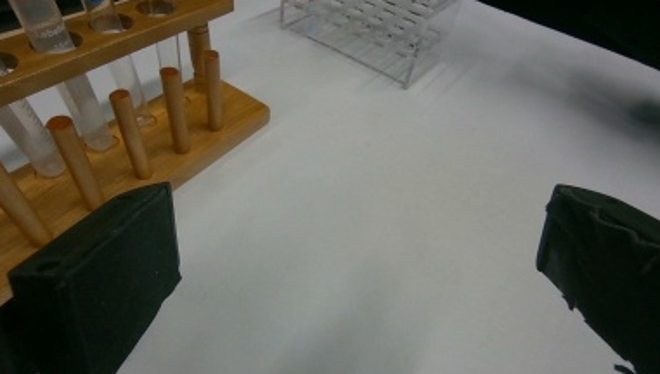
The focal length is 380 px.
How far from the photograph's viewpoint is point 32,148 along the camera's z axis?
0.627 ft

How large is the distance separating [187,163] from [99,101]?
0.363 ft

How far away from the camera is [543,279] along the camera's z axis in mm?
232

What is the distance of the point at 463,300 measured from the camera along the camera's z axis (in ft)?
0.706

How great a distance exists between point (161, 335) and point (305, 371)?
0.233ft

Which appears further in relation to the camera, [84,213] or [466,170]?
[466,170]

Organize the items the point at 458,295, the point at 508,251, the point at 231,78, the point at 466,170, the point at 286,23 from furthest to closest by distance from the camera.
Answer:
the point at 286,23
the point at 231,78
the point at 466,170
the point at 508,251
the point at 458,295

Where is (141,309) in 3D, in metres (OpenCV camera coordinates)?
(-0.037, 0.024, 0.073)

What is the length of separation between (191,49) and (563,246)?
0.823 feet

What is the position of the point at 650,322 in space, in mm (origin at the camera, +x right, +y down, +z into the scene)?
(52, 22, 62)

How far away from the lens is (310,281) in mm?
209

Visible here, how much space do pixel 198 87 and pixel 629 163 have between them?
0.362 m

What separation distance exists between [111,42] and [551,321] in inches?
11.05

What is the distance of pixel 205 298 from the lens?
19.3 cm

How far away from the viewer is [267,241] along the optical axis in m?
0.222

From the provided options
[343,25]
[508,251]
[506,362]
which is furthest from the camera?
[343,25]

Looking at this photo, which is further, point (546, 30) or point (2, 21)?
point (2, 21)

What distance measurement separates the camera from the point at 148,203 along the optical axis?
0.075 metres

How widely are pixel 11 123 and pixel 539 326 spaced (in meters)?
0.293

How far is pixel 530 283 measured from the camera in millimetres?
229

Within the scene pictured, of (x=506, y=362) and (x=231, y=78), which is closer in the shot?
(x=506, y=362)

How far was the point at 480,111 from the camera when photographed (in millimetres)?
346

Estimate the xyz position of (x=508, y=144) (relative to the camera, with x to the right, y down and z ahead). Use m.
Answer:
(0.150, -0.036, 0.319)
